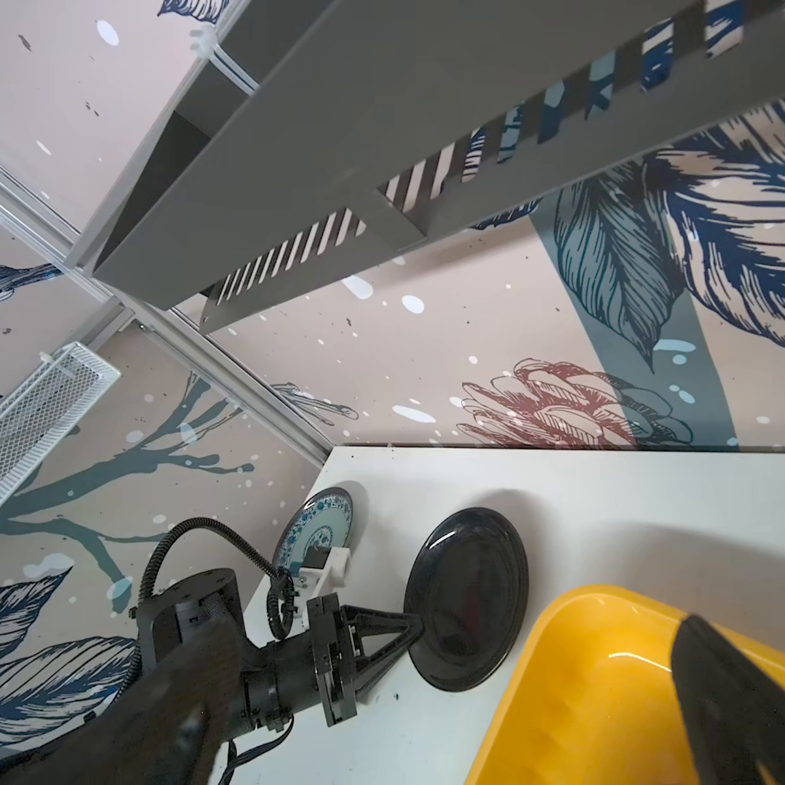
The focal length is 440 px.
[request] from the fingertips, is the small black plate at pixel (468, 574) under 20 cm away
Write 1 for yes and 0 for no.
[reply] 0
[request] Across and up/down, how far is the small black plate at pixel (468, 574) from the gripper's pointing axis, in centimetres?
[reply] Shift 1.2 cm right and 26.7 cm down.
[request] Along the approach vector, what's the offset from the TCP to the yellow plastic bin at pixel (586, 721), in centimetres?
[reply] 12.1 cm more.
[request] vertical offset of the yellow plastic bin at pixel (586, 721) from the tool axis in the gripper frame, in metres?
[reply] Move the gripper 0.253 m down.
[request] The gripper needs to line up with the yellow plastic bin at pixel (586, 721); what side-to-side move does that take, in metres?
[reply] 0.093 m right or so.
